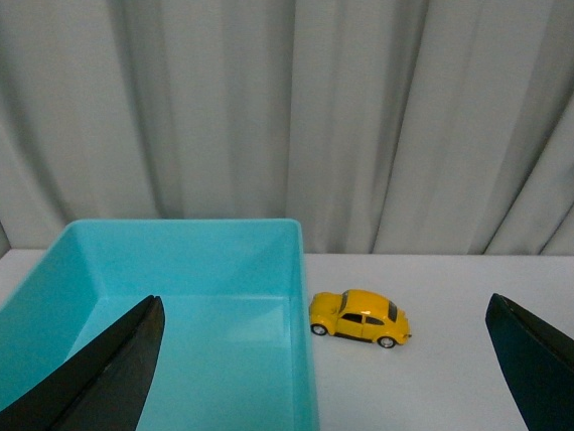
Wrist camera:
Prompt: Please report the distance between the lens and the teal bin at (299,268).
Response: From the lens, the teal bin at (299,268) is about 367 mm away.

Prompt: How far back from the lens is the spot at (439,101)?
Response: Measured from the camera, the spot at (439,101) is 415 mm away.

Prompt: For the log: distance between the teal bin at (299,268) and the curtain at (365,119)?
Response: Measured point to point, the teal bin at (299,268) and the curtain at (365,119) are 183 mm apart.

Prompt: If I'm looking through this camera, how far away is the curtain at (365,119)?
Response: The depth of the curtain at (365,119) is 438 mm.

Prompt: How far off is the yellow beetle toy at (361,316) from whoever took this picture?
Response: The distance between the lens and the yellow beetle toy at (361,316) is 402 mm.

Prompt: For this image, is the camera closer to the spot at (190,382) or not, when compared with the spot at (326,147)? True or false?
Response: True

Prompt: does the camera sit more than 600 mm from the spot at (19,36)
True or false?
Response: False

